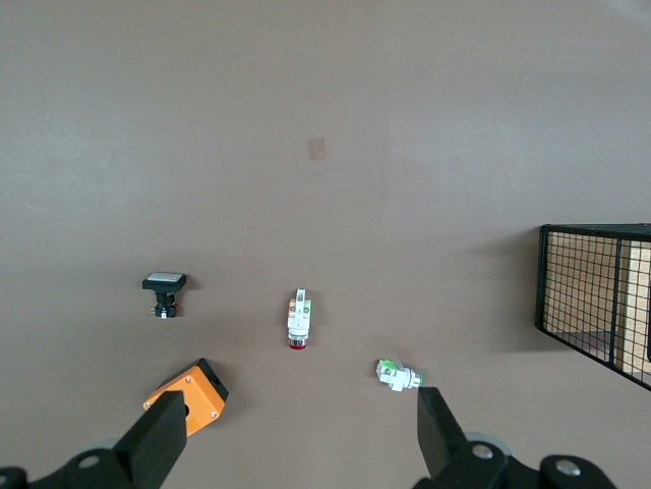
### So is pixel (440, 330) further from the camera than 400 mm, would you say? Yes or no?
yes

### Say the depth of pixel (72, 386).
Depth: 581 mm.

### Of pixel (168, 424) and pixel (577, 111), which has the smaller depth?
It looks like pixel (168, 424) is nearer.

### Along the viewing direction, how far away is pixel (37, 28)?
It's about 523 mm away.

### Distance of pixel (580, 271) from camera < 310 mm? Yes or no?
no

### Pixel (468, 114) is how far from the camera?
The depth is 554 mm.

